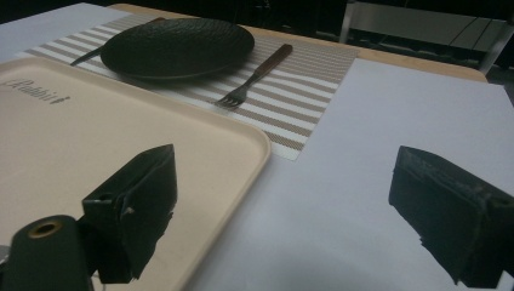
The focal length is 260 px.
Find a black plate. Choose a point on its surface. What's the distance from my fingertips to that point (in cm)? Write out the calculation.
Where the fingertips would meet: at (277, 160), depth: about 11.2 cm
Black plate: at (172, 49), depth: about 39.0 cm
Ahead = object depth - fingertip depth = 39.0 - 11.2 = 27.8 cm
Right of the fingertips: about -13.3 cm
Down from the fingertips: about -14.9 cm
Distance = sqrt(ahead^2 + right^2 + down^2) = sqrt(27.8^2 + (-13.3)^2 + (-14.9)^2) = 34.2 cm
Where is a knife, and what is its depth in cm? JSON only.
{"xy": [80, 60], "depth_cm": 37.8}
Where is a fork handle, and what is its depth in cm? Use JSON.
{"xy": [284, 51], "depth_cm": 38.6}
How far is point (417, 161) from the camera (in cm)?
8.1
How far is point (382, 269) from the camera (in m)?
0.163
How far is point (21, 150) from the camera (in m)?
0.237
